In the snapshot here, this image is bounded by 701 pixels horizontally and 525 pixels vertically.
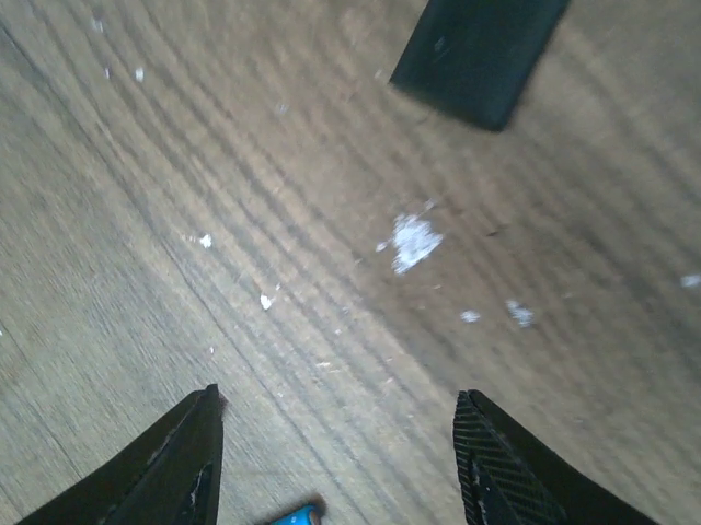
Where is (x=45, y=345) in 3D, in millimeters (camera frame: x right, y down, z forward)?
(-131, 36, 183)

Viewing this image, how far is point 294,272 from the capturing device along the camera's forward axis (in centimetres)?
15.8

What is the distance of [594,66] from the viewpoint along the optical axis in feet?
0.437

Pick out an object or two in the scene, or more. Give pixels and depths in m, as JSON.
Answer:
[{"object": "tabletop", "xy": [165, 219], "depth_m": 0.166}]

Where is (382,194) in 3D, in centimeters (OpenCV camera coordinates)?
(1.2, -2.4, 14.9)

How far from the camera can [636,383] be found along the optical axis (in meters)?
0.139

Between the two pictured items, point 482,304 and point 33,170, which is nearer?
point 482,304

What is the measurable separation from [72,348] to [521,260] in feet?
0.602

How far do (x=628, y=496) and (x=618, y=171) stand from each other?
10.9cm

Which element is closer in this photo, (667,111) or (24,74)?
(667,111)

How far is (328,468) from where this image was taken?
0.163 m

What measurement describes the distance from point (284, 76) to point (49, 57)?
9.9 centimetres

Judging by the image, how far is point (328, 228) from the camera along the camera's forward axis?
0.506 ft

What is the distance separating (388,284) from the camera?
15.2cm

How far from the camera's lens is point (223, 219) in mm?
162

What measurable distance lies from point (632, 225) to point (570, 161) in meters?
0.029

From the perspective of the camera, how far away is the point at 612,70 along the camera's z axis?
0.132 metres

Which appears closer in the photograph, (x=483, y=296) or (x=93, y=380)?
(x=483, y=296)
